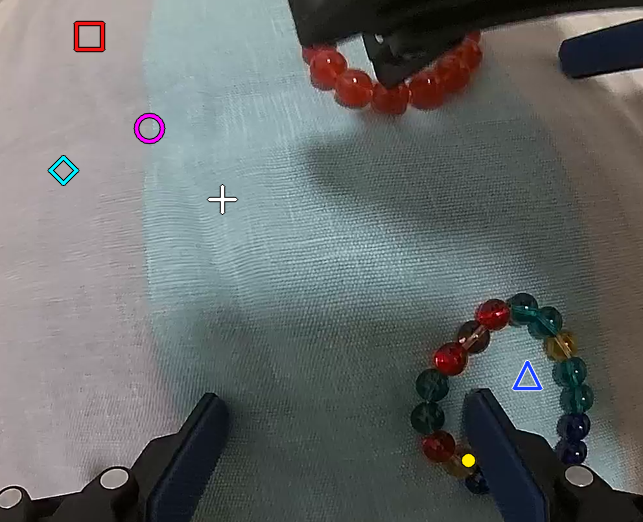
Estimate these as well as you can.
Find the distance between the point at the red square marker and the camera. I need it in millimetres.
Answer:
about 169 mm
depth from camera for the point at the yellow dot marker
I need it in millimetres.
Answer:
about 101 mm
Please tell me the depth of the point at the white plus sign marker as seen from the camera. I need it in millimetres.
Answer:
about 129 mm
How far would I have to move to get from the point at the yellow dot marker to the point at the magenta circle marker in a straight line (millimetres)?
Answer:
about 161 mm
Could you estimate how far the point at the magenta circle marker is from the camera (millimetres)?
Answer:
about 140 mm
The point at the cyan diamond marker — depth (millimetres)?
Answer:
about 137 mm
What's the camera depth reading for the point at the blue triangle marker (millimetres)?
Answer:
about 109 mm
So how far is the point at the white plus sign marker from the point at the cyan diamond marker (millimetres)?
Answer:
about 77 mm
